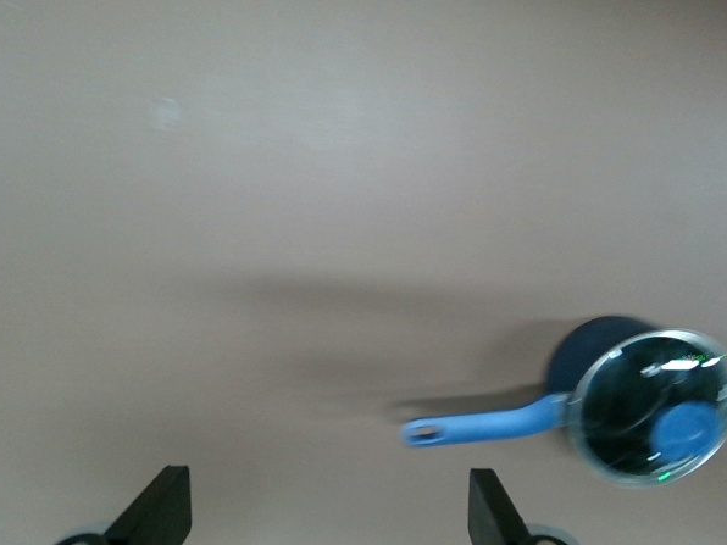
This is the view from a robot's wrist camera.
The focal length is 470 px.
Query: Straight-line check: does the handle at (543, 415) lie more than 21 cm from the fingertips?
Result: yep
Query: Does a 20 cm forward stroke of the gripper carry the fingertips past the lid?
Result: nope
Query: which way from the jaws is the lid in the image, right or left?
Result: right
